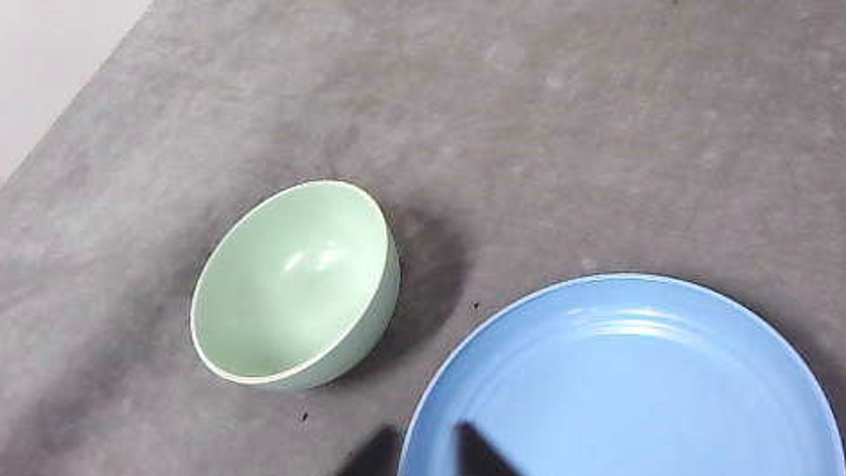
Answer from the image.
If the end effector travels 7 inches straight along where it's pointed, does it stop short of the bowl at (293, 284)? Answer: Yes.
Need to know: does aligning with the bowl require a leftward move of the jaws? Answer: Yes.
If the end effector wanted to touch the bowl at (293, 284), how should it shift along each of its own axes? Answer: Left by 3.4 inches, then down by 5.5 inches, then forward by 15.2 inches.
